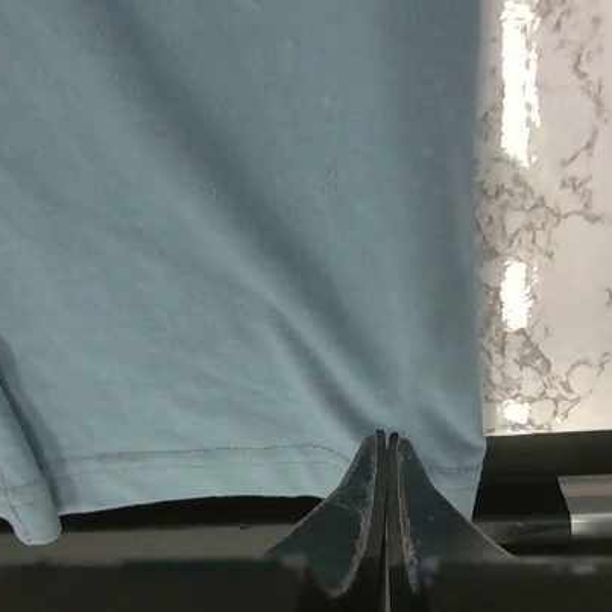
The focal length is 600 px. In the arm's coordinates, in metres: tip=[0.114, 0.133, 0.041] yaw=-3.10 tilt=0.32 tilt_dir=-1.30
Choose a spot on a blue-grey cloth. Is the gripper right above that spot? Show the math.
Blue-grey cloth: pixel (193, 266)
Going straight down, the gripper lands at: (395, 384)
Offset right in the image ~ -0.055 m
Offset up in the image ~ 0.034 m
Image right, in the arm's axes = (cos(yaw), sin(yaw)) = (cos(-3.10), sin(-3.10)) = (-0.999, -0.042)
Image up, in the arm's axes = (-sin(yaw), cos(yaw)) = (0.042, -0.999)
Move = offset right * image right + offset up * image up = -0.055 * (-0.999, -0.042) + 0.034 * (0.042, -0.999) = (0.056, -0.032) m
Goal = tip + move = (0.114, 0.133) + (0.056, -0.032) = (0.170, 0.101) m
Distance to move = sqrt(0.056**2 + (-0.032)**2) = 0.064 m
Lined up (within 0.02 m)? 0.064 >= 0.02, so no
